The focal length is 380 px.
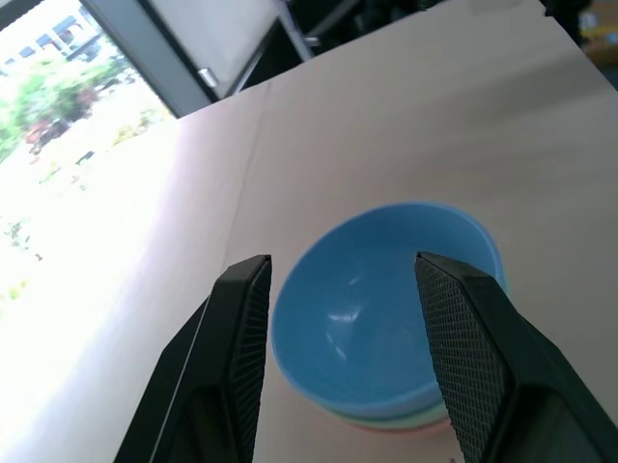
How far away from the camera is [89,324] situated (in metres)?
0.454

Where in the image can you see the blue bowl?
(376, 308)

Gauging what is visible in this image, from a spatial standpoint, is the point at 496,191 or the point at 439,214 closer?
the point at 439,214

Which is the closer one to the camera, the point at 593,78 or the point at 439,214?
the point at 439,214

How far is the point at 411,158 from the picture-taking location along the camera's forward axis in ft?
1.169

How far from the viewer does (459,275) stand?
0.258 feet

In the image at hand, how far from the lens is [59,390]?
1.328 feet

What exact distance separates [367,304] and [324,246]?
0.154 ft

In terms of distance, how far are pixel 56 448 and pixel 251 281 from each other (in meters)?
0.403

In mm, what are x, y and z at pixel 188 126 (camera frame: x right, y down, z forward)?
(-219, -197, 697)

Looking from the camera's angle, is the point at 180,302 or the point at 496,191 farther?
the point at 180,302

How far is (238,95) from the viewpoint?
0.673 m

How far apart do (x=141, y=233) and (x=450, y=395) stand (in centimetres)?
51.4

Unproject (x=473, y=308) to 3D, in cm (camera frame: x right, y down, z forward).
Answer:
(3.0, 1.4, 7.0)

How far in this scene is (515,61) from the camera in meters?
0.372

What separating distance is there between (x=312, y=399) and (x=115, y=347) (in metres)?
0.317

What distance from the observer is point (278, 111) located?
1.812ft

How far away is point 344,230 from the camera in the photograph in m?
0.248
